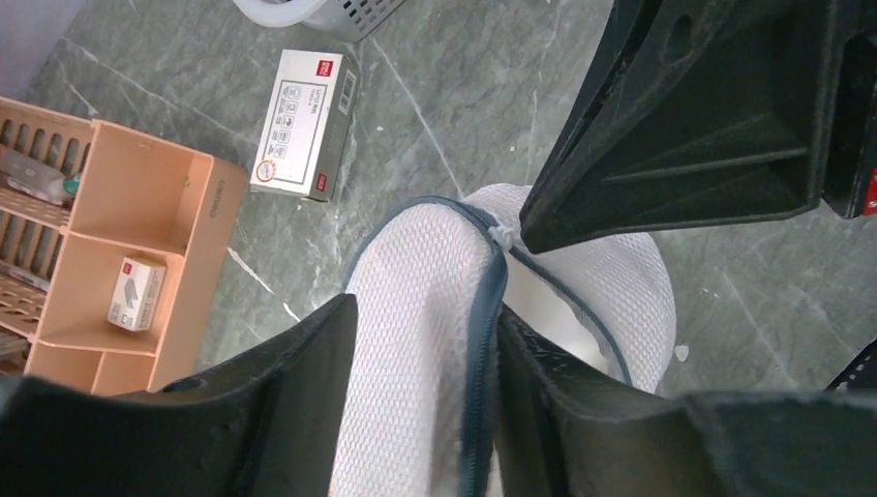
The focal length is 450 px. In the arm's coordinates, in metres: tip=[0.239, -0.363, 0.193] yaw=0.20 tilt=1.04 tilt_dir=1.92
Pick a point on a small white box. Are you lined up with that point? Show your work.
Small white box: at (141, 273)
Spot straight below the gripper: (492, 308)
Gap right in the picture ≈ -0.274 m
Gap up in the picture ≈ 0.026 m
Picture right, in the arm's axes = (cos(yaw), sin(yaw)) = (cos(0.20), sin(0.20)) = (0.980, 0.199)
Picture up, in the arm's axes = (-sin(yaw), cos(yaw)) = (-0.199, 0.980)
Move = gap right × picture right + gap up × picture up = -0.274 × (0.980, 0.199) + 0.026 × (-0.199, 0.980) = (-0.274, -0.029) m
Goal = tip + move = (0.239, -0.363) + (-0.274, -0.029) = (-0.035, -0.392) m
Length of the move = √((-0.274)² + (-0.029)²) = 0.276 m
Lined up (within 0.02 m)? 0.276 ≥ 0.02, so no
